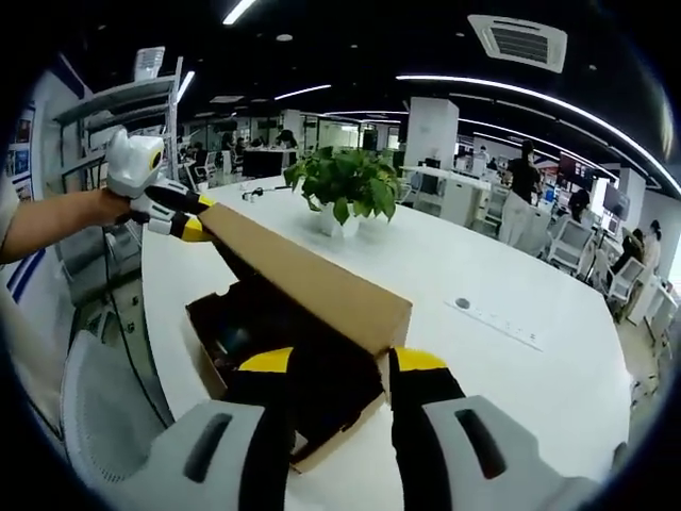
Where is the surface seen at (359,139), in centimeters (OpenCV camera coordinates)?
(48.3, -310.6, 569.7)

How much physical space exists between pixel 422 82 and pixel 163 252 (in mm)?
5314

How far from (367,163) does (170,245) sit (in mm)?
737

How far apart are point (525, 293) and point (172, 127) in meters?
2.534

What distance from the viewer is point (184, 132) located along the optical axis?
471.3 cm

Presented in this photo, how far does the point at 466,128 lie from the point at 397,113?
2.103 meters

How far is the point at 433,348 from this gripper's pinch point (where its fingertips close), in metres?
0.311

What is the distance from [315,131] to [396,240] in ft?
20.522

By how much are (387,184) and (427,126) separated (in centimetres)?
526.8

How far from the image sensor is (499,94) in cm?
275.9

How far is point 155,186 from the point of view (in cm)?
22.4

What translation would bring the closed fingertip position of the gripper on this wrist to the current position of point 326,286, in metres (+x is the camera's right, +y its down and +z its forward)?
(-0.021, -0.034, 0.007)

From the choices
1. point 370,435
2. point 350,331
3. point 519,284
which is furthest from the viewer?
point 519,284

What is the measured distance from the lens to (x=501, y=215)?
90.18 inches

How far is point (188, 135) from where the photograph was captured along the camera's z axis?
188.85 inches

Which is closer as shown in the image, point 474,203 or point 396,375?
point 396,375

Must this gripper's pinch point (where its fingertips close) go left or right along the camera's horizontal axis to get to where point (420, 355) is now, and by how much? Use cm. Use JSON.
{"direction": "right", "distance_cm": 2.6}

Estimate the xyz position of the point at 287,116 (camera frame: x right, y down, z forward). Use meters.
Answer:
(-1.580, -3.963, 5.603)

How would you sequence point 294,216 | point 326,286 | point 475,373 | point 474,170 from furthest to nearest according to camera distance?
point 474,170 > point 294,216 > point 475,373 > point 326,286

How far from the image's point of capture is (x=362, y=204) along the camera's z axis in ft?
2.100

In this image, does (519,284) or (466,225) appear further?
(466,225)

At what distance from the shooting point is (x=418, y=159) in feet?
16.565

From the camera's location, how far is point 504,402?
23.7 cm

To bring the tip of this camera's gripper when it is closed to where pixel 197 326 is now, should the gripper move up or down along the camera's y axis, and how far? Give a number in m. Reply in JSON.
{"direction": "down", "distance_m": 0.068}

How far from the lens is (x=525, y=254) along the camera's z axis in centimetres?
73.8

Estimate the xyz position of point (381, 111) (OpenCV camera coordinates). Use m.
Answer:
(1.086, -3.845, 5.223)

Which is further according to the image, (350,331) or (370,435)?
(370,435)
